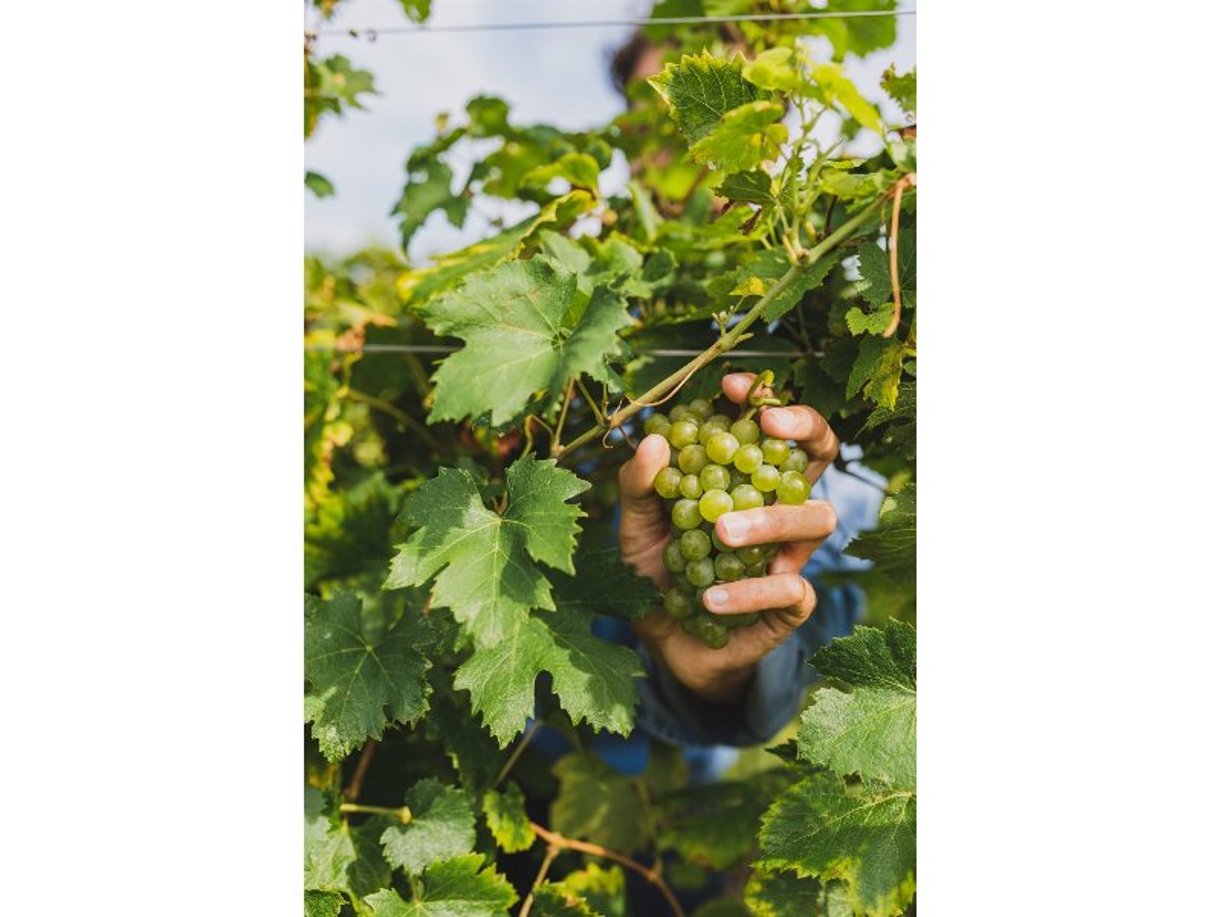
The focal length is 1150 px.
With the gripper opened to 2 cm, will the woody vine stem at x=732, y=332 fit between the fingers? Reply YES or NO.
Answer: YES
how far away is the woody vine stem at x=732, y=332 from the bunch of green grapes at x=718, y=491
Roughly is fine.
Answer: About 9 cm apart.
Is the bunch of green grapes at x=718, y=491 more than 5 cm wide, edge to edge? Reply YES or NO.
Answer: YES
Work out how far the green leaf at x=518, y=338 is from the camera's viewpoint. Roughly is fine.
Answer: Around 63 cm.
